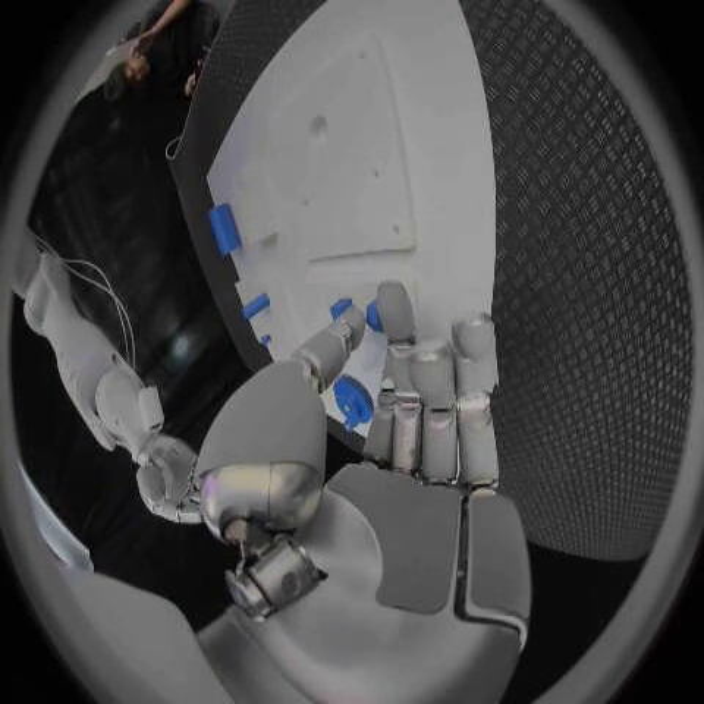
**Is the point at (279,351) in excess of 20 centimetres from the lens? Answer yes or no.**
Yes.

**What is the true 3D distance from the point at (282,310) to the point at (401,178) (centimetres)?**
20.4 centimetres.

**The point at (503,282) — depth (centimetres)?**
9.8 centimetres.

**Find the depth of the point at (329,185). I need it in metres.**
0.124 metres.

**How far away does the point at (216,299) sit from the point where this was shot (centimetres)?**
51.1 centimetres.

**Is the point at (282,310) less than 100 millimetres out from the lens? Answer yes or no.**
No.

